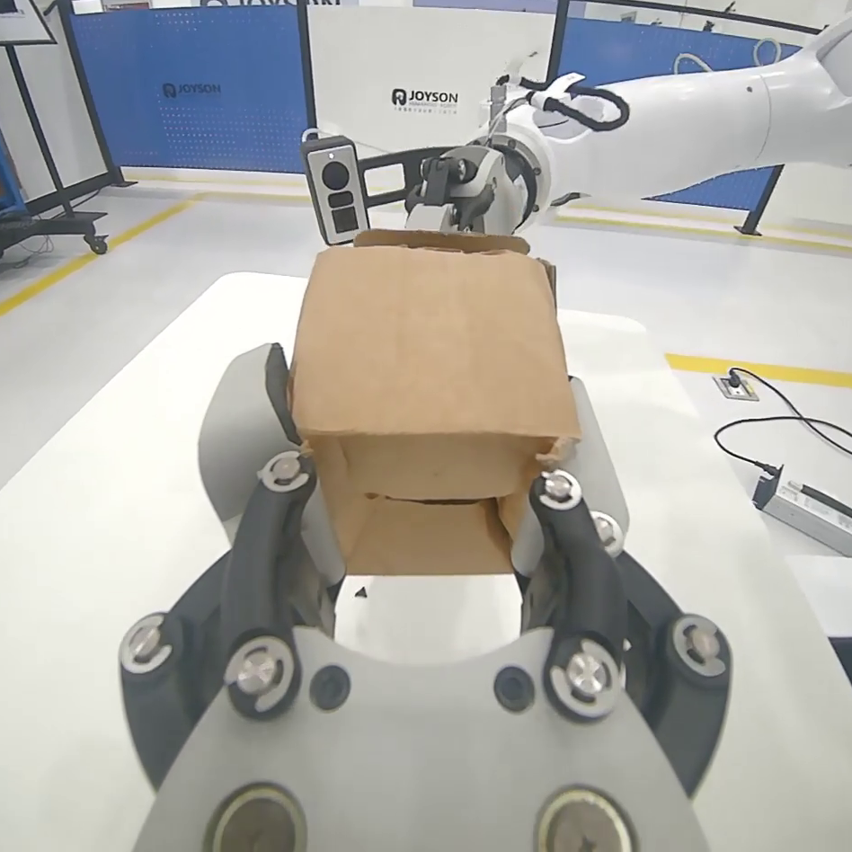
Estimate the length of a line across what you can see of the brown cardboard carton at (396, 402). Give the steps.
True size ≈ 6.6 cm
Edges: (291, 402), (572, 402)
Size in pixels = 572 - 291 = 281 px
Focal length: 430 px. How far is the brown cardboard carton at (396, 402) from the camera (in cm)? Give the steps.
Distance from the camera = focal length × true size / size in pixels = 430 × 6.6 / 281 = 10.1 cm
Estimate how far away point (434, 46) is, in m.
2.344
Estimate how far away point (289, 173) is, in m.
2.876
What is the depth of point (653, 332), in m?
1.801
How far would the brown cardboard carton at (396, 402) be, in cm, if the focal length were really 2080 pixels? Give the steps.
Distance from the camera = focal length × true size / size in pixels = 2080 × 6.6 / 281 = 48.9 cm
